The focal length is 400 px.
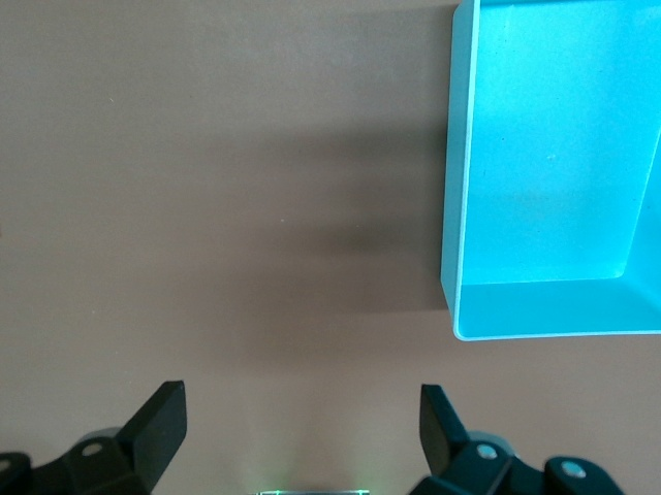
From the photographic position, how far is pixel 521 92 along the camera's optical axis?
1.310ft

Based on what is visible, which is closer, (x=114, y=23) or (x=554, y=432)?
(x=114, y=23)

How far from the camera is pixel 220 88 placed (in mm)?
405

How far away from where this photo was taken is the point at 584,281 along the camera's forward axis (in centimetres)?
47.6

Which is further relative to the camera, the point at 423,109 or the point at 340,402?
the point at 340,402

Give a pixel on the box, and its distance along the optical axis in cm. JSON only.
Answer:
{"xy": [547, 144], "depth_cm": 41.9}

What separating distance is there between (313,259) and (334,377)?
0.587ft

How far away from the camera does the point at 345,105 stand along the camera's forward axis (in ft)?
1.342

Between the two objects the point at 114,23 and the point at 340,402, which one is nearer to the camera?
the point at 114,23

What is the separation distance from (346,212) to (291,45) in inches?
7.07

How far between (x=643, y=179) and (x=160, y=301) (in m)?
0.578

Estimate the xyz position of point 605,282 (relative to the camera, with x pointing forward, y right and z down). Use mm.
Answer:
(470, 324, 39)

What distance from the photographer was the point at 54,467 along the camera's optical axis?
10.5 cm

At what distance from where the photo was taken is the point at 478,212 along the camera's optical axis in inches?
17.72

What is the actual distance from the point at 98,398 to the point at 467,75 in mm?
622

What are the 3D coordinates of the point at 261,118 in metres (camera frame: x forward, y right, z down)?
(0.415, -0.074, -0.137)

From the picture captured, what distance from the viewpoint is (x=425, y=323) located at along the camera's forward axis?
19.96 inches

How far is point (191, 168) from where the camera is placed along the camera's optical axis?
437mm
